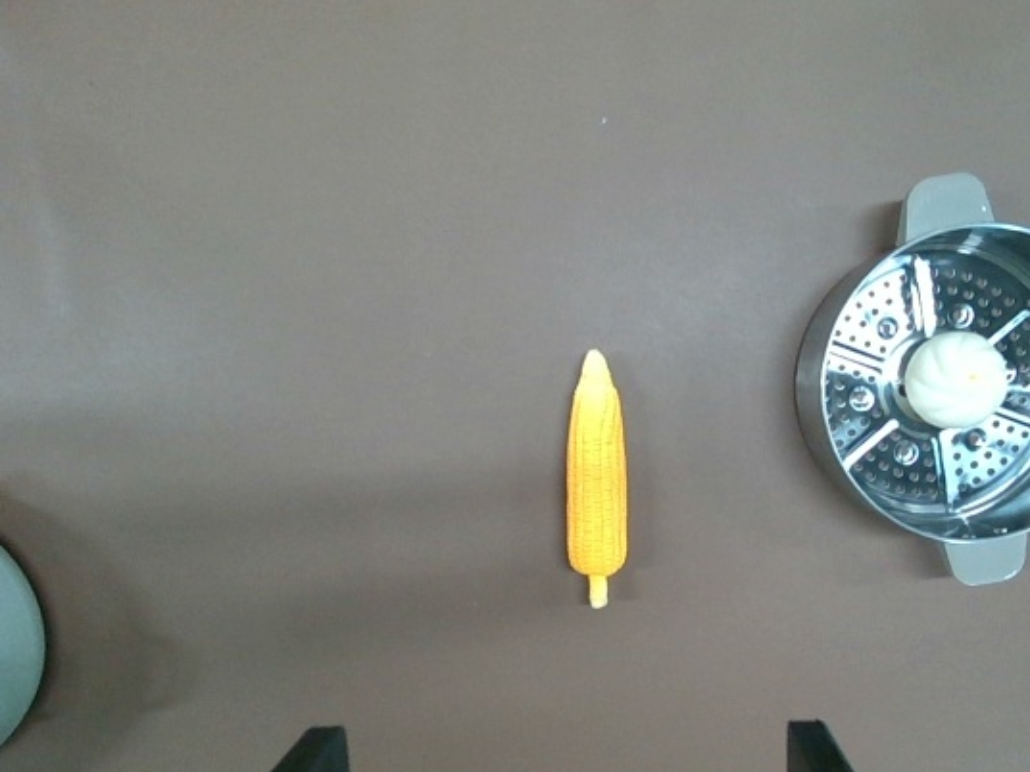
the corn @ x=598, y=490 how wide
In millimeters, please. Just about 49 mm.
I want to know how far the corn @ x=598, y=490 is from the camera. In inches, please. 23.3 in or so.
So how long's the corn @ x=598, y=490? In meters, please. Looks like 0.213 m.
